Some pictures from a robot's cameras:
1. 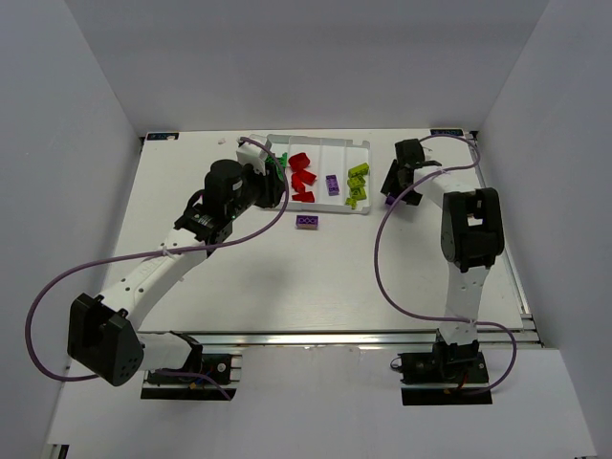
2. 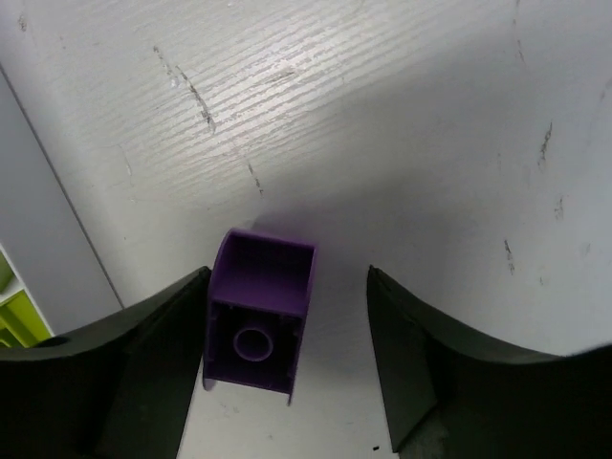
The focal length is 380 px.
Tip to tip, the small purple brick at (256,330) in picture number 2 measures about 2.1 in.
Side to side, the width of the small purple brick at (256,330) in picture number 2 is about 1.2 in.
